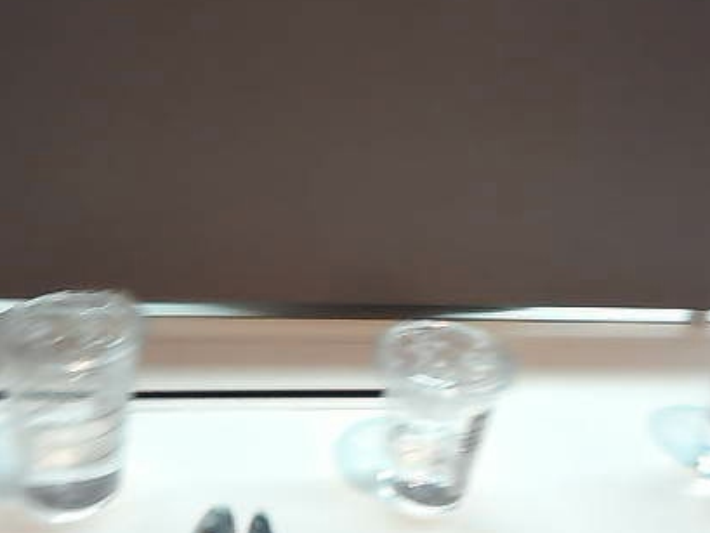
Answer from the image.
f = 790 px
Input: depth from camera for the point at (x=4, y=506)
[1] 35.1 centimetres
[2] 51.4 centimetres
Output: [2]
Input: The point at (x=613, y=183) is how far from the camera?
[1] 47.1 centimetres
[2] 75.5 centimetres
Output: [2]
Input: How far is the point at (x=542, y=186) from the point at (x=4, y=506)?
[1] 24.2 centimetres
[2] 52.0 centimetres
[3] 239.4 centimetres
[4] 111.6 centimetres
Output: [2]
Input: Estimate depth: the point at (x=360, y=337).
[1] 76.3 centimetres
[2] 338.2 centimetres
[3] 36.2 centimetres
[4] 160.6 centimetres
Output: [1]
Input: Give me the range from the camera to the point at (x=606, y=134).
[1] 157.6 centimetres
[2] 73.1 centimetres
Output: [2]
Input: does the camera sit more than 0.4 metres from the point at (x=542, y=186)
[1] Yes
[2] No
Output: [1]
